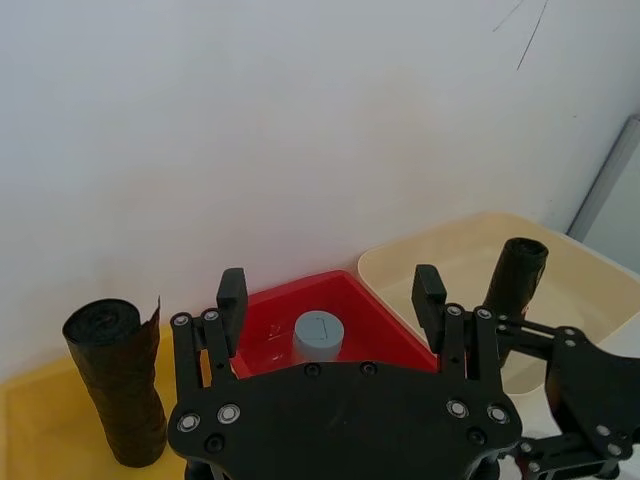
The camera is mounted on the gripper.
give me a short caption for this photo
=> robot gripper facing three colourful bins
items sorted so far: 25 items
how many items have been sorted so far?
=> 25 items have been sorted so far.
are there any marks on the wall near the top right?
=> yes, there are a couple of thin dark lines or scratches on the wall there.
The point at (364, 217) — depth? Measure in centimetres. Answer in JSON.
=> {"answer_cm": 52.0}
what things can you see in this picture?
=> there's a black gripper, yellow, red and cream bins, two dark rolls, a pale bottle or container with a round cap, and a white wall.
